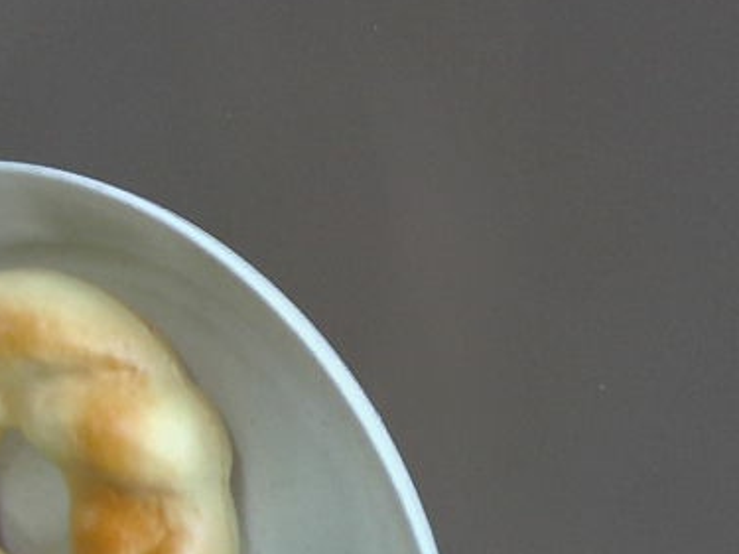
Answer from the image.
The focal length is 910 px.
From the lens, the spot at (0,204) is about 0.19 m away.
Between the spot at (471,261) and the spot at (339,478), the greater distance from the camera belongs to the spot at (471,261).
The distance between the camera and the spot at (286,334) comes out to 0.17 m.
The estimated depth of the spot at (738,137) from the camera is 0.29 m.
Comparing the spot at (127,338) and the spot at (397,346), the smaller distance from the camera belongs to the spot at (127,338).
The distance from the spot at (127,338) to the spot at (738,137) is 0.21 m.
